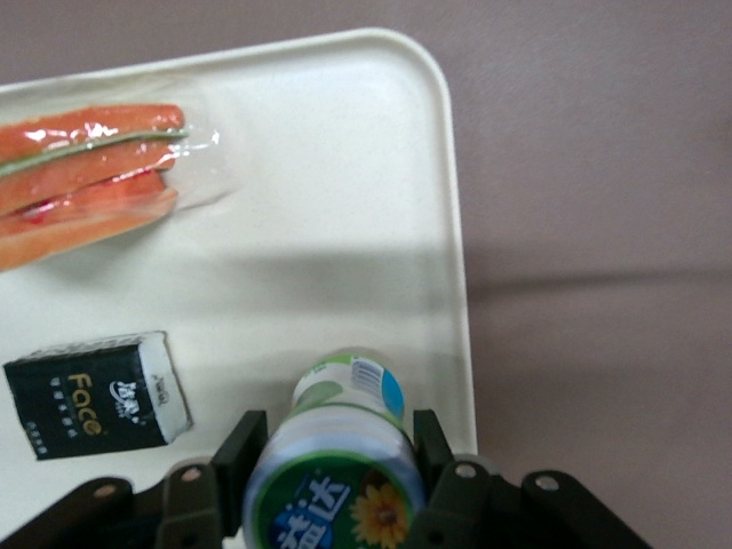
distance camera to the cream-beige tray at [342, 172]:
20.4 cm
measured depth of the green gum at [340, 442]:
12.2 cm
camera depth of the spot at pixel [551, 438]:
22.5 cm
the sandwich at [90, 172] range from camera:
16.7 cm
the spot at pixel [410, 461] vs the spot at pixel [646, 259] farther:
The spot at pixel [646, 259]
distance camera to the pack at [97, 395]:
20.5 cm
